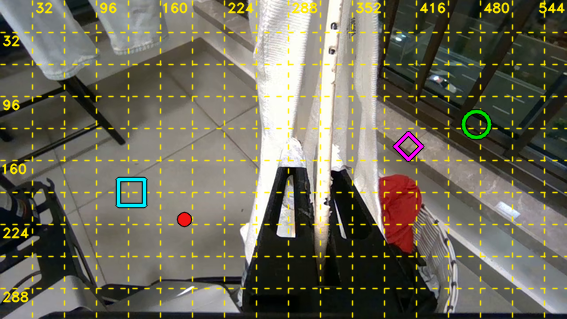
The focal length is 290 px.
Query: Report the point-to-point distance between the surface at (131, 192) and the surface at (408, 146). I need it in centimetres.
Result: 103.0 cm.
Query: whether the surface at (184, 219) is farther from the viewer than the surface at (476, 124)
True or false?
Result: True.
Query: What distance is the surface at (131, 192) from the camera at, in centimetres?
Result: 113.9 cm.
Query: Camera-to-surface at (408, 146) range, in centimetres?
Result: 75.6 cm.
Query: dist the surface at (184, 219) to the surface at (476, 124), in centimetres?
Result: 95.3 cm.
